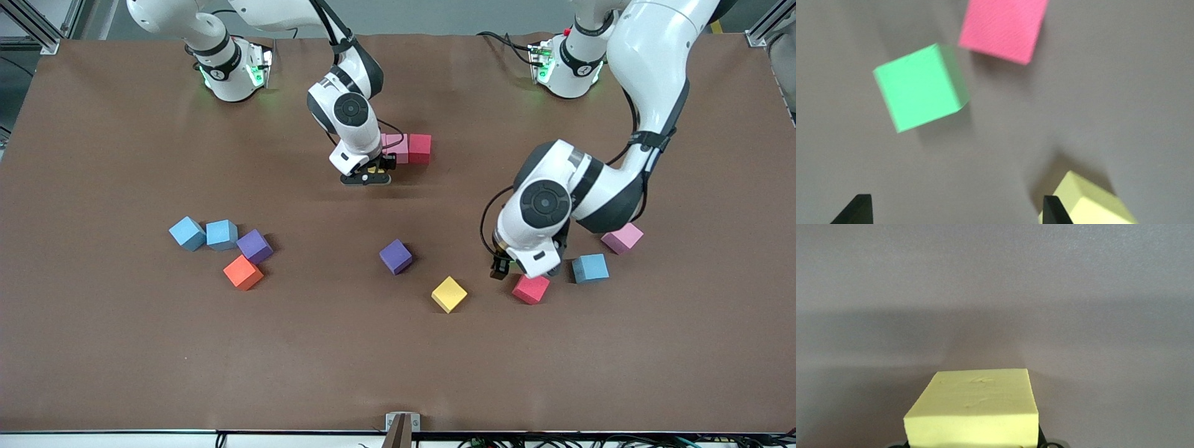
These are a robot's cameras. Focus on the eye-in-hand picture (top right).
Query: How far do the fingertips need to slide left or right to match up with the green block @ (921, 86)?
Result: 37 millimeters to the left.
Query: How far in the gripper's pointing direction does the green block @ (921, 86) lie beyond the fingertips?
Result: Around 91 millimeters.
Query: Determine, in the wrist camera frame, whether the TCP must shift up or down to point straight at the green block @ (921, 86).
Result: Up.
